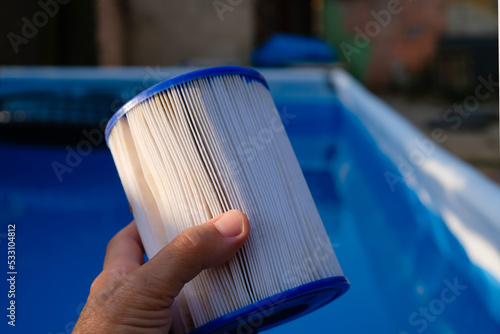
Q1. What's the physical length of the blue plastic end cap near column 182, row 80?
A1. 98 mm

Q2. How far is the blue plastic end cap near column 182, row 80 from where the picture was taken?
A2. 449 mm

